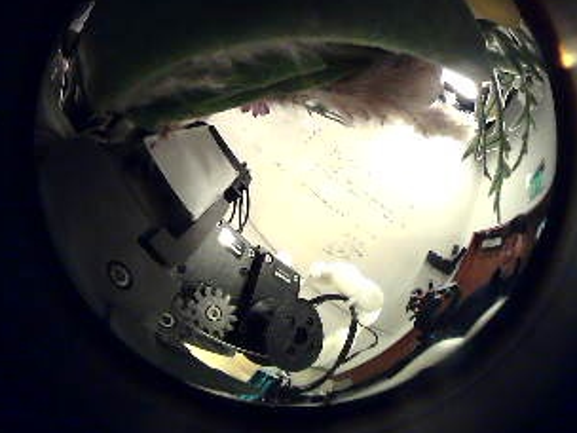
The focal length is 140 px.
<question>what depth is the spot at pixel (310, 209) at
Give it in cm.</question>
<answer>Approximately 124.3 centimetres.</answer>
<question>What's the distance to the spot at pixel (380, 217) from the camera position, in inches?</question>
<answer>Approximately 43.1 inches.</answer>
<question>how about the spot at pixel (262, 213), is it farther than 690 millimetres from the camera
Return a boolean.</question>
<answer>True</answer>
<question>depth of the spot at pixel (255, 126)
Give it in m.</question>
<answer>Approximately 1.451 metres.</answer>
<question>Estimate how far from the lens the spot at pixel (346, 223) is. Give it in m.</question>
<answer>Approximately 1.167 metres.</answer>
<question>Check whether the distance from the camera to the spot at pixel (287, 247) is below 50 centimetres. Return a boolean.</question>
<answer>False</answer>
